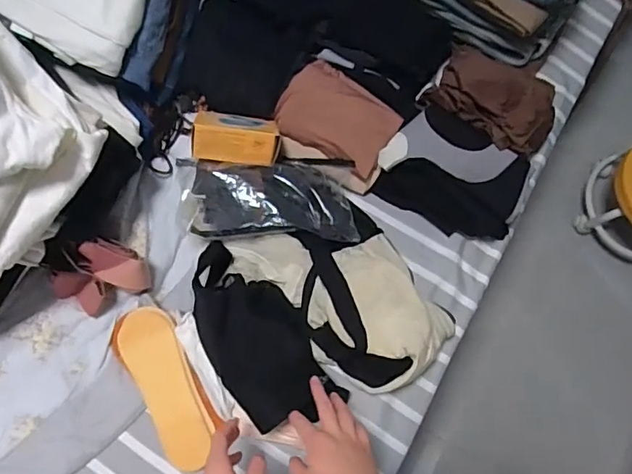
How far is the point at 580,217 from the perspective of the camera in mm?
1272

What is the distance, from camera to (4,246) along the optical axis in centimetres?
53.6

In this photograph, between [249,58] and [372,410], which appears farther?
[249,58]

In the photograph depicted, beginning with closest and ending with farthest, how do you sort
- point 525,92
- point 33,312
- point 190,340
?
point 190,340 < point 33,312 < point 525,92

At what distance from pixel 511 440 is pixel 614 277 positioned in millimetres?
477

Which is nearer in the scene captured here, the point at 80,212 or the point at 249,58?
the point at 80,212

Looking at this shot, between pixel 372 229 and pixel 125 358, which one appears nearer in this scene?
pixel 125 358

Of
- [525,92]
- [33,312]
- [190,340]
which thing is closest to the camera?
[190,340]

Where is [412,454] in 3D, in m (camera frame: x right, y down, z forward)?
(0.235, 0.528, 1.233)

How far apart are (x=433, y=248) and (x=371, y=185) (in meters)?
0.129

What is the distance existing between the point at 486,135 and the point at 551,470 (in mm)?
784

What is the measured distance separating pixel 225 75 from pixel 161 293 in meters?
0.344

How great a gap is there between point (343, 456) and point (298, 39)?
59.2 cm

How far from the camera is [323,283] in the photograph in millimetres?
688

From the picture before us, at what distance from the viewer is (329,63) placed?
0.760 m

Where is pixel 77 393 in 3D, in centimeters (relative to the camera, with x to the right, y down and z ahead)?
(-30.3, 19.8, 64.3)

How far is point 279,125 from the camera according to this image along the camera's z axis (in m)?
0.738

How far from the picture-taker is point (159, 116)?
751mm

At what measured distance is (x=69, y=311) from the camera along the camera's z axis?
662 millimetres

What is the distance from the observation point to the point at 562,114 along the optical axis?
0.816 meters

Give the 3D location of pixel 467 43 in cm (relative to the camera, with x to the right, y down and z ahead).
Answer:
(23.3, -29.8, 78.0)

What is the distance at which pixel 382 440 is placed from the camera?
2.211 ft

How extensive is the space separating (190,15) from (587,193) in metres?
1.032
